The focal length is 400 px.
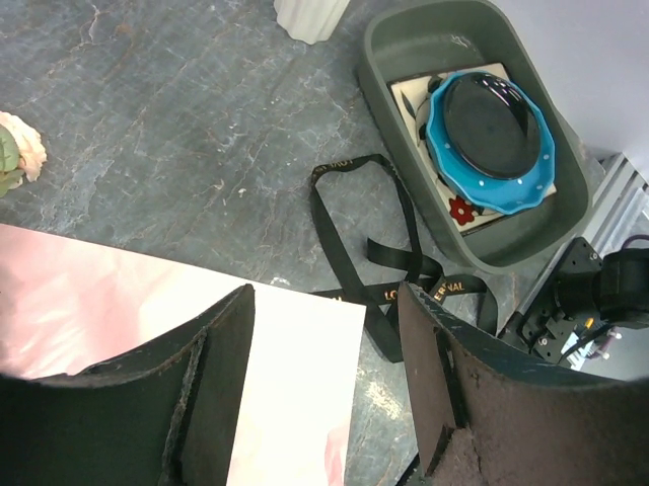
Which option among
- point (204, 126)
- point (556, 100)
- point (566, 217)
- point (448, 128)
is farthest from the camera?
point (556, 100)

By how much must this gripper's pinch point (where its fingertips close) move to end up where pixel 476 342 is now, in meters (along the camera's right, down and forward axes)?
(0.035, 0.004, -0.059)

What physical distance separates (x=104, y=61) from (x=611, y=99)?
0.725 m

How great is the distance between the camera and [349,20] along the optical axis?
1.742ft

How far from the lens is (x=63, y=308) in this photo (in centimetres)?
35.3

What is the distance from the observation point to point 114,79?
408 millimetres

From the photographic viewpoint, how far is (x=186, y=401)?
3.17 inches

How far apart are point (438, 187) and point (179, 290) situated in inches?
12.60

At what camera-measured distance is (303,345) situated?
422mm

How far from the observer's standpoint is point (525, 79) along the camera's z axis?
0.554m

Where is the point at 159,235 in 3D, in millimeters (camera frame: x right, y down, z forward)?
(-170, -9, 395)

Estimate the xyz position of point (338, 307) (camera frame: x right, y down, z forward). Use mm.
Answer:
(9, 70, 444)

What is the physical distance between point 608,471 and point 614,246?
2.378ft

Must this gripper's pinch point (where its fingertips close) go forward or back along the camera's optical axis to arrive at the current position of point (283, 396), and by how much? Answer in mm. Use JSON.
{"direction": "forward", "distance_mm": 256}

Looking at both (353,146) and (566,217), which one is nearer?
(353,146)

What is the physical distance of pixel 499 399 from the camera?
61 mm

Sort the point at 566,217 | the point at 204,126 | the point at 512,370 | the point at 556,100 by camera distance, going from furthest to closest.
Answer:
the point at 556,100
the point at 566,217
the point at 204,126
the point at 512,370

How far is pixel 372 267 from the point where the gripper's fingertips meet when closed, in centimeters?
32.7

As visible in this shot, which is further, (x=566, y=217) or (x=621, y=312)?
(x=566, y=217)

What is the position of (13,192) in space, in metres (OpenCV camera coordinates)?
(-0.289, -0.047, 0.358)

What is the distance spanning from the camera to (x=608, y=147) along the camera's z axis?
69.0cm

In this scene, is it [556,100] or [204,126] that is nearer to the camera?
[204,126]

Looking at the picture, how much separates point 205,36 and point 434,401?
0.482 meters

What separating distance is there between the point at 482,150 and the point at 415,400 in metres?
0.438

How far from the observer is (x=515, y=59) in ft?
1.821

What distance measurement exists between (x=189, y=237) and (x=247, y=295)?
29.2cm

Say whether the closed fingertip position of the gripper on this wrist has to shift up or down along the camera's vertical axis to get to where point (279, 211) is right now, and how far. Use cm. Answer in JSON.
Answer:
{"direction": "up", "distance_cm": 5.6}
